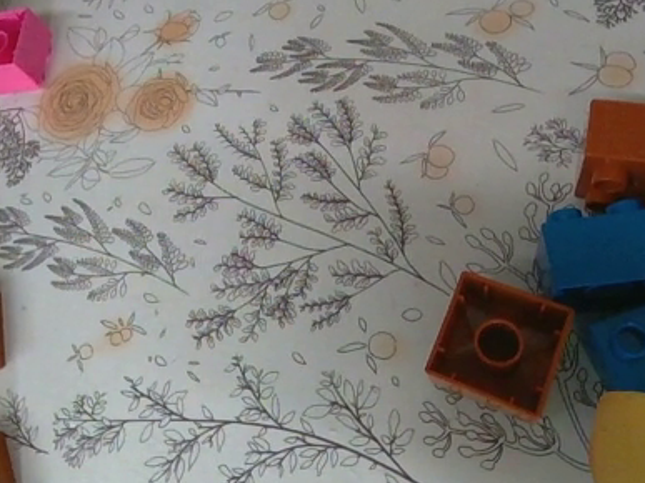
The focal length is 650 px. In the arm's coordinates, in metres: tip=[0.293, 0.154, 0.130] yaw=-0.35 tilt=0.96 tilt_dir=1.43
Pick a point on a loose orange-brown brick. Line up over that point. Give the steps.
Loose orange-brown brick: pixel (499, 343)
Where the gripper would land: (401, 478)
Offset right in the image ≈ 0.034 m
Offset up in the image ≈ 0.034 m
Image right, in the arm's axes = (cos(yaw), sin(yaw)) = (cos(-0.35), sin(-0.35)) = (0.939, -0.343)
Image up, in the arm's axes = (-sin(yaw), cos(yaw)) = (0.343, 0.939)
Move = offset right * image right + offset up * image up = 0.034 * (0.939, -0.343) + 0.034 * (0.343, 0.939) = (0.044, 0.020) m
New position = tip + move = (0.293, 0.154) + (0.044, 0.020) = (0.337, 0.174) m
Distance to move = sqrt(0.044^2 + 0.020^2) = 0.048 m
Lined up already (within 0.02 m)? 0.048 >= 0.02, so no
